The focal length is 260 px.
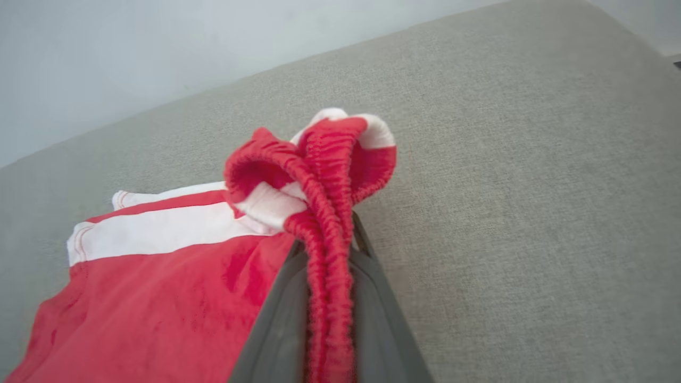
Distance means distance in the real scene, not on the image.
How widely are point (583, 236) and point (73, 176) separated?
1.649 ft

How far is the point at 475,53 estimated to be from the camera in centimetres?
23.7

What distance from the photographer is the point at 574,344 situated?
0.125 meters

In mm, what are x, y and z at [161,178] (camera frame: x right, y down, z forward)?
(-180, -34, 258)

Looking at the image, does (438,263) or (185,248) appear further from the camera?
(185,248)

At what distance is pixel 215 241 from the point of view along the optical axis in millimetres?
200

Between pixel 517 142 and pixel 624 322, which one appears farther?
pixel 517 142

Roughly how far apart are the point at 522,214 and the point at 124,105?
71.2 centimetres

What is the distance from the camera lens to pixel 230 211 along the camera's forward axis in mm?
210

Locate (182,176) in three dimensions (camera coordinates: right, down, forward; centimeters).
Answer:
(-15.4, -3.5, 25.0)

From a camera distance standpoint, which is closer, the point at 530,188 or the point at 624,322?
the point at 624,322

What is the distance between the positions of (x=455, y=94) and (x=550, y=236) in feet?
0.440

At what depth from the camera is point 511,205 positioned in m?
0.163

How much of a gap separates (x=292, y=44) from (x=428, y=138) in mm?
372

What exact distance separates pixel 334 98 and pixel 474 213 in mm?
167

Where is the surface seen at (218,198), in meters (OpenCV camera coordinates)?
(-0.105, -0.012, 0.220)

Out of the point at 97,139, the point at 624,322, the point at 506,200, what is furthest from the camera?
the point at 97,139

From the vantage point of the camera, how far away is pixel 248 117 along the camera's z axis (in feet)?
0.894

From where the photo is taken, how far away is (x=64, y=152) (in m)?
0.355

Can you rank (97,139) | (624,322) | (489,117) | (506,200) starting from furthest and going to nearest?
(97,139), (489,117), (506,200), (624,322)

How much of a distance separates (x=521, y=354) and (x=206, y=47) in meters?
0.577

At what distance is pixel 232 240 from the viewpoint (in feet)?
0.627

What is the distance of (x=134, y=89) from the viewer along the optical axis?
498 mm
